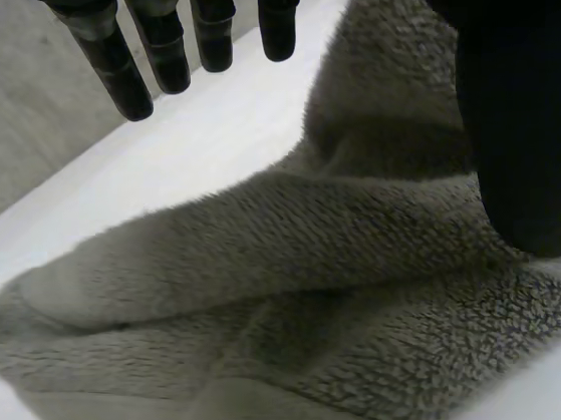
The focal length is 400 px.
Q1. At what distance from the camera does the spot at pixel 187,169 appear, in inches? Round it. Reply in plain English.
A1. The spot at pixel 187,169 lies at roughly 13 in from the camera.

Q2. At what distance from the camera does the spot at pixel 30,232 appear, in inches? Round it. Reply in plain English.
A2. The spot at pixel 30,232 lies at roughly 16 in from the camera.

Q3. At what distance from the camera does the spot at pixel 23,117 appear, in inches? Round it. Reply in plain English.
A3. The spot at pixel 23,117 lies at roughly 22 in from the camera.

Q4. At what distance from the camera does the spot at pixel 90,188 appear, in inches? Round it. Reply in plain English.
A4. The spot at pixel 90,188 lies at roughly 17 in from the camera.

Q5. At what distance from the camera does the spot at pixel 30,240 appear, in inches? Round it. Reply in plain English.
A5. The spot at pixel 30,240 lies at roughly 15 in from the camera.

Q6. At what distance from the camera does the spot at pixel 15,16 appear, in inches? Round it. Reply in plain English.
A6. The spot at pixel 15,16 lies at roughly 21 in from the camera.

